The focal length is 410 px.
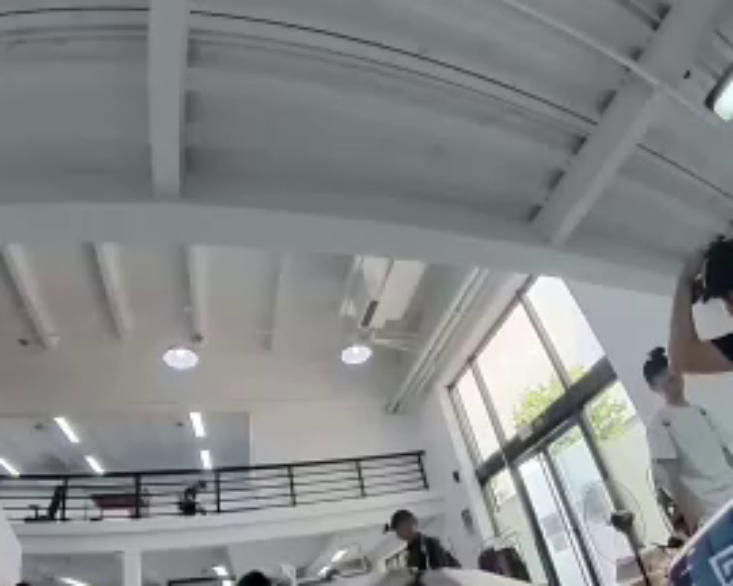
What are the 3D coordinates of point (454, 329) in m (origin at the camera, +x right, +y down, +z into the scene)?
(1.450, 0.584, 6.642)

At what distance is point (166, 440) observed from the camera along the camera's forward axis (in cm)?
693.0

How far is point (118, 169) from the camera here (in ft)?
5.450

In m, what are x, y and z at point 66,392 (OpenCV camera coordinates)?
(-5.288, 1.505, 6.308)

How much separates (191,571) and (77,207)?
690.4cm

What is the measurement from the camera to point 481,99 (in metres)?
1.774

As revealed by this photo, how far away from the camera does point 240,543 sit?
218.39 inches

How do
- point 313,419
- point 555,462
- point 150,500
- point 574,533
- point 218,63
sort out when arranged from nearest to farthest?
point 218,63 → point 574,533 → point 555,462 → point 150,500 → point 313,419

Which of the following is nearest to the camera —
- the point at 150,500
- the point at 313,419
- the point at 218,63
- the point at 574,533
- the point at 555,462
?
the point at 218,63

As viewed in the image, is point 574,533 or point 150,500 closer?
point 574,533

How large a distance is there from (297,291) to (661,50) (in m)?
6.102

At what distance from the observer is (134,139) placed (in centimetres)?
159.6

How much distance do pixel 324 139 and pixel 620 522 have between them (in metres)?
3.748

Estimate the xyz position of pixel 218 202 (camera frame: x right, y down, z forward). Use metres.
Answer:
(-0.602, -0.380, 1.677)

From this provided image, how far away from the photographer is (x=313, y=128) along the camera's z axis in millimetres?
1751

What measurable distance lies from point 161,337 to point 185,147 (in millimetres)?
6560

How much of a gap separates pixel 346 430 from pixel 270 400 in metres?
1.536

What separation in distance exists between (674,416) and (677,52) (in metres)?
1.788

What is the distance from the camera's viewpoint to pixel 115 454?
6624 millimetres

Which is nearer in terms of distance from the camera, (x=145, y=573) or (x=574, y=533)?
(x=574, y=533)

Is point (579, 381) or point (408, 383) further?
point (408, 383)

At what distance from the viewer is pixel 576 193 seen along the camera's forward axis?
205.5cm

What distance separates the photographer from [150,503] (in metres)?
5.673
